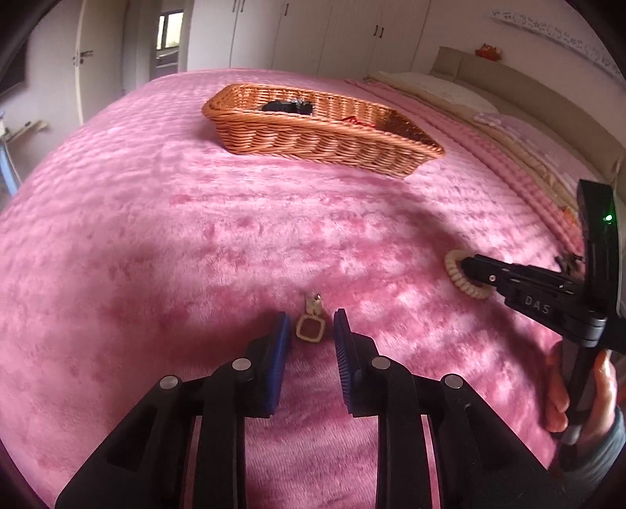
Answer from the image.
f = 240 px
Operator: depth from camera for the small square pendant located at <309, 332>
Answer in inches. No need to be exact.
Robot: 5
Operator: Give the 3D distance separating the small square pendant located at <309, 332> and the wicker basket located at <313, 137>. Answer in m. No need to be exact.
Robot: 0.20
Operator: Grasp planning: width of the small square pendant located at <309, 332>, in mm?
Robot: 13
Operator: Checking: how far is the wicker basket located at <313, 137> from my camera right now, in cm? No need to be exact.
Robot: 23
